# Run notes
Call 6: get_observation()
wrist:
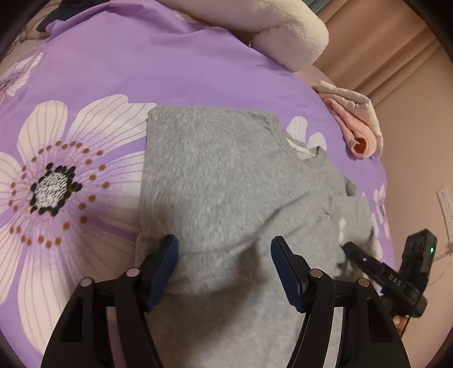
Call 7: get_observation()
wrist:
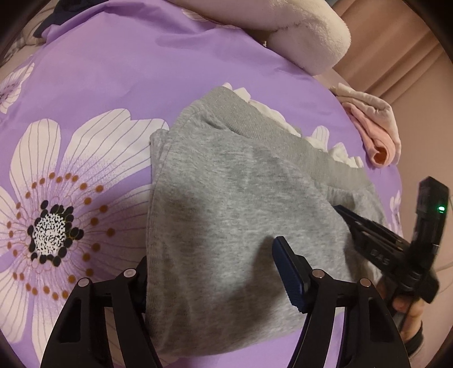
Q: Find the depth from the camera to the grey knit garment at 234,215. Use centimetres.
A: Around 11.9 cm.
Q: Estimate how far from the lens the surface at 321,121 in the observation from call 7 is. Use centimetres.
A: Around 27.5 cm.
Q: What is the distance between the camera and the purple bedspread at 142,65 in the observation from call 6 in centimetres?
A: Around 17.8 cm.
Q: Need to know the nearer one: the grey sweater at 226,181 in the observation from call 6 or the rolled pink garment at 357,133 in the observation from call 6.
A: The grey sweater.
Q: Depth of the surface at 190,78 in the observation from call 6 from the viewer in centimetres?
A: Around 21.1 cm.
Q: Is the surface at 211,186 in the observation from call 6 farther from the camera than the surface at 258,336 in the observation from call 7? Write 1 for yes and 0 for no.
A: 1
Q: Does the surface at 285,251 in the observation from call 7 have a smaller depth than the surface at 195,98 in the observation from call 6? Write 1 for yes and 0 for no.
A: 1
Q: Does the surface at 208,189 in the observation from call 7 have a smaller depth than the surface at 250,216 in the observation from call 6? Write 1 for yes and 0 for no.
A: 1
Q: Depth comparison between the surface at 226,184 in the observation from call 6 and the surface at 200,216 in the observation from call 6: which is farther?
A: The surface at 226,184 in the observation from call 6.
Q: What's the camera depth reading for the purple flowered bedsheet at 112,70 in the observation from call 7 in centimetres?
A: Around 13.7 cm.
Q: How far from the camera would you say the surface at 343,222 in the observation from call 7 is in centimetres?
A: Around 13.5 cm.
